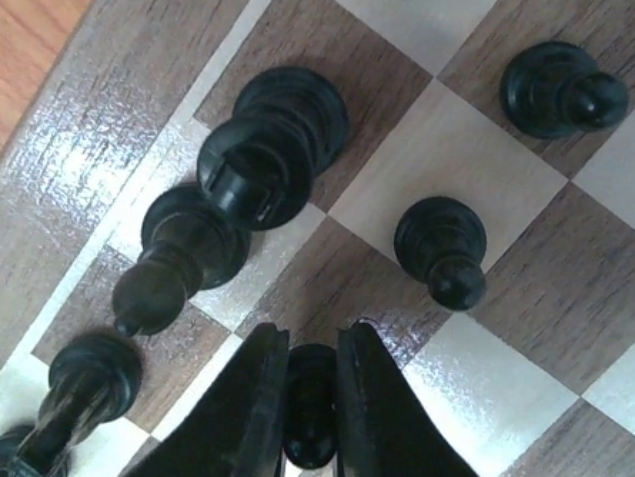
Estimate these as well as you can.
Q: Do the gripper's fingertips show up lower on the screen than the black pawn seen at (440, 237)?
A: yes
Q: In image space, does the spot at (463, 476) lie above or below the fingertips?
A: below
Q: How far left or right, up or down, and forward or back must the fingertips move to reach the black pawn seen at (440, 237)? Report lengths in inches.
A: right 0.8 in / up 0.9 in / forward 0.1 in
